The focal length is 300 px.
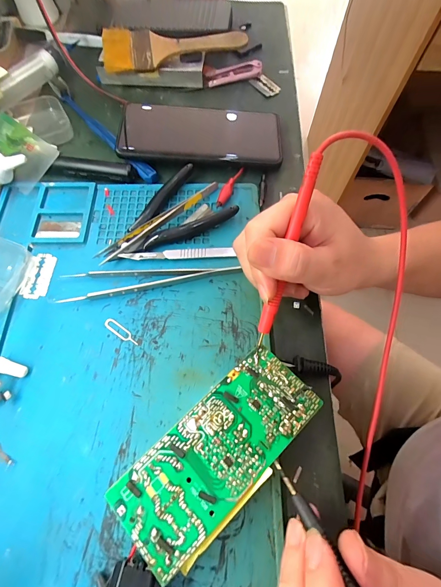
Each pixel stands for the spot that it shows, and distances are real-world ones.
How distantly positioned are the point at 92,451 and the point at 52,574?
0.066m

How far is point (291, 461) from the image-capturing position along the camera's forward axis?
0.206 m

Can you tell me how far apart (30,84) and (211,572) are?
1.598 ft

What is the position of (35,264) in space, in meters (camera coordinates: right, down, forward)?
(-0.161, -0.025, 0.263)

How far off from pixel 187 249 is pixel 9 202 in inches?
6.95

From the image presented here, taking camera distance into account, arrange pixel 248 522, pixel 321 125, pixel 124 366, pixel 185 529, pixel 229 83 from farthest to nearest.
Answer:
pixel 321 125, pixel 229 83, pixel 124 366, pixel 248 522, pixel 185 529

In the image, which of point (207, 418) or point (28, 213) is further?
point (28, 213)

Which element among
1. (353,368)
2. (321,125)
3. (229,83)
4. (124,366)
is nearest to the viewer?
(124,366)

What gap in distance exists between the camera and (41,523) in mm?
189

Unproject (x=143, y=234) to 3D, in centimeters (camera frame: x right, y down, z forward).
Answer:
(-6.8, -5.2, 26.6)

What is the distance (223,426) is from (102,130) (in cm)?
31.9

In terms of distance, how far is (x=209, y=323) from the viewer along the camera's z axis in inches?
9.58

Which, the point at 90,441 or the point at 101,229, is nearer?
the point at 90,441

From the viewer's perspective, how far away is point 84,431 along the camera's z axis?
0.690 ft

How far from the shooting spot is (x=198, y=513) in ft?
0.565

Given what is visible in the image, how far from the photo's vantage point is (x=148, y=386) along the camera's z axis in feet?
0.735

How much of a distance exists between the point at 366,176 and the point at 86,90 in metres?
0.925

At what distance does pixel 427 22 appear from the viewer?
25.11 inches

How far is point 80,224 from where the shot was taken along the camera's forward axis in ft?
0.926

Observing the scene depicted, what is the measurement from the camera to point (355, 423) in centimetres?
50.3

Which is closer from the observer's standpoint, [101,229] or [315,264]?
[315,264]

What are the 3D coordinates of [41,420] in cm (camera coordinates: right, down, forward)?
(-12.7, 9.0, 21.3)

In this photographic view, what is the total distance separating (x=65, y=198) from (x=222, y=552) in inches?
12.26
